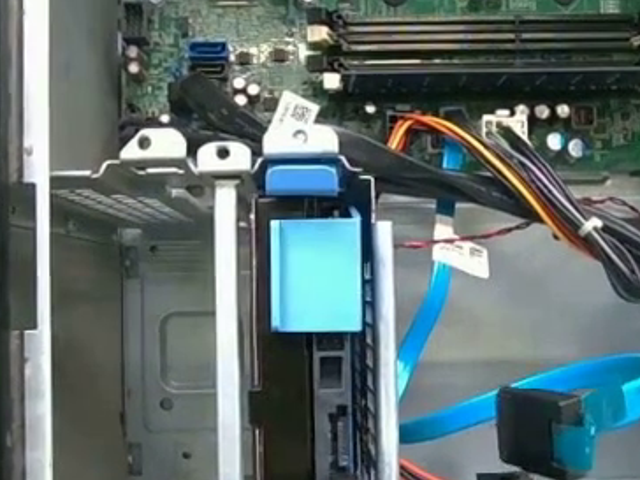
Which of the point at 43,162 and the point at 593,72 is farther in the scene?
the point at 593,72

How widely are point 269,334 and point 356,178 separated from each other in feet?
0.143

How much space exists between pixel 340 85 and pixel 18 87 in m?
0.157

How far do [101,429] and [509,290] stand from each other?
187 millimetres

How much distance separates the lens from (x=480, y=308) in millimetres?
322

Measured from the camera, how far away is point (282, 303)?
16.1 centimetres

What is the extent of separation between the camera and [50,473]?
0.148m

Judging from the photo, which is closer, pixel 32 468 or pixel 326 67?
pixel 32 468

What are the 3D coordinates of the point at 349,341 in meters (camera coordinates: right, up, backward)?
(0.007, -0.024, -0.165)

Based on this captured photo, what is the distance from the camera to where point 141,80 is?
11.82 inches

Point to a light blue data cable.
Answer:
(581, 396)

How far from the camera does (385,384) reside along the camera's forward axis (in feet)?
0.559

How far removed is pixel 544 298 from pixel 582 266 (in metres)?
0.024

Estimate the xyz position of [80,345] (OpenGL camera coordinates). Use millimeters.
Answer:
(-86, -38, -246)

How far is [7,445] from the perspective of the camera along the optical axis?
0.144 metres

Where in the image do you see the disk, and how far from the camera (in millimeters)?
(313,389), 165 millimeters

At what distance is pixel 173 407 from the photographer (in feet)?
1.019

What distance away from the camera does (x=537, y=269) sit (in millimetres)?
324

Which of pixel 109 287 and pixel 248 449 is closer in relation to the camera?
pixel 248 449

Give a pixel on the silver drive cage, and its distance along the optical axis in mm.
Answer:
(229,371), 163 mm
